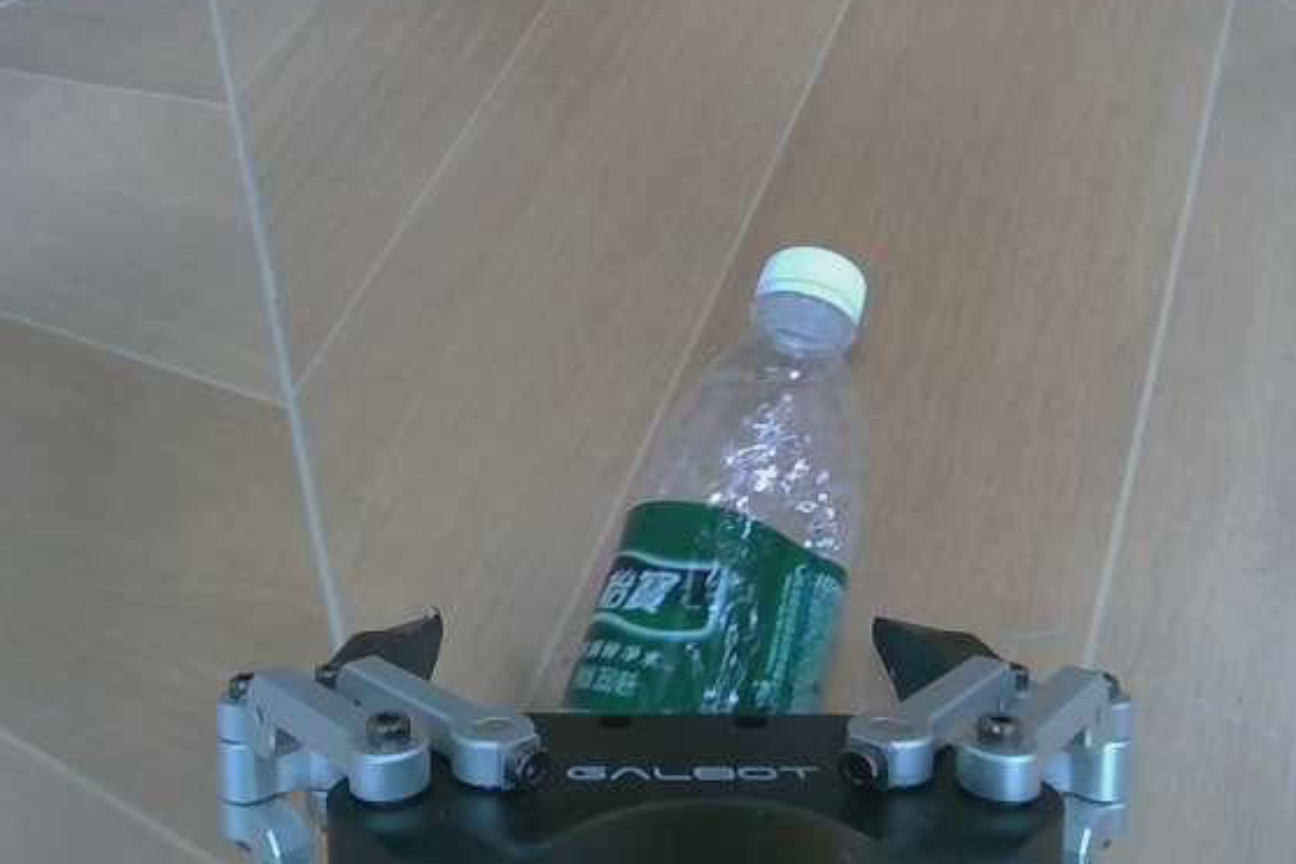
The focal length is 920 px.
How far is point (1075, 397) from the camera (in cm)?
27.9
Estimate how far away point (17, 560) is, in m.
0.338
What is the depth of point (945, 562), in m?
0.263
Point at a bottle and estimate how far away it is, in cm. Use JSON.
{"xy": [723, 595], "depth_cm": 21.6}
